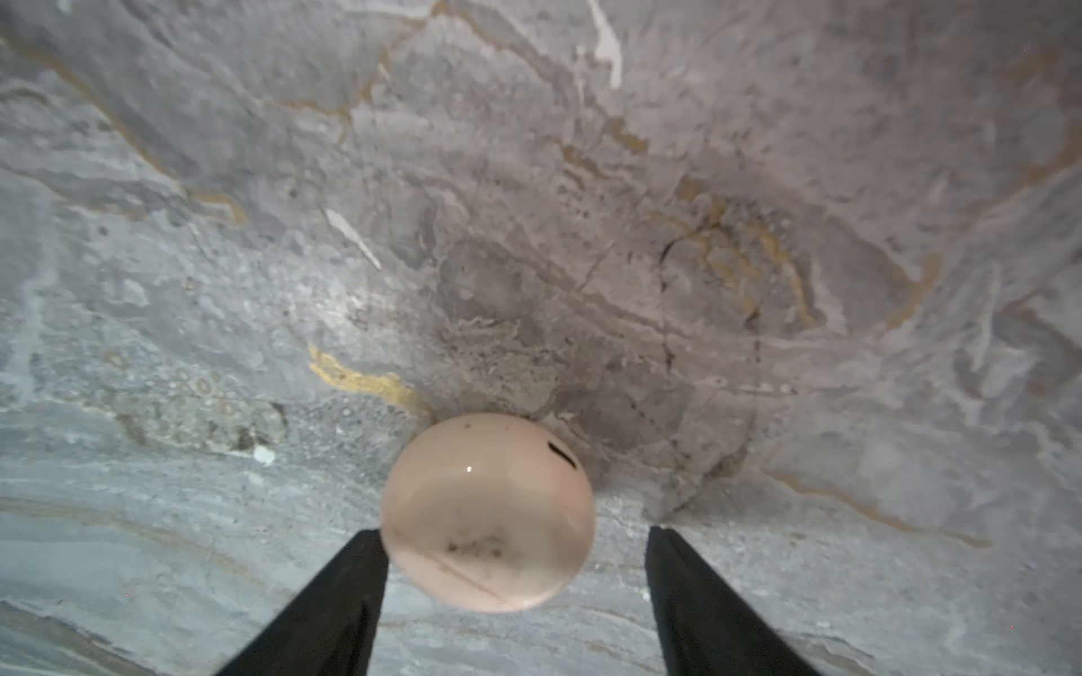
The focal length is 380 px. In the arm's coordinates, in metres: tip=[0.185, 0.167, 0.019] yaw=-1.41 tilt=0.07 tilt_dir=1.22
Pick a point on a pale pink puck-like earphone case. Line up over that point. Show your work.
Pale pink puck-like earphone case: at (488, 509)
Spot straight below the gripper: (522, 549)
Gap right in the image ≈ -0.006 m
Gap up in the image ≈ 0.023 m
Image right, in the arm's axes = (cos(yaw), sin(yaw)) = (cos(-1.41), sin(-1.41)) = (0.160, -0.987)
Image up, in the arm's axes = (-sin(yaw), cos(yaw)) = (0.987, 0.160)
Move = gap right × image right + gap up × image up = -0.006 × (0.160, -0.987) + 0.023 × (0.987, 0.160) = (0.022, 0.010) m
Target = tip + move = (0.185, 0.167) + (0.022, 0.010) = (0.207, 0.177) m
Length of the move = √(0.022² + 0.010²) = 0.024 m
Lined up before the move (within 0.02 m)? 0.024 ≥ 0.02, so no
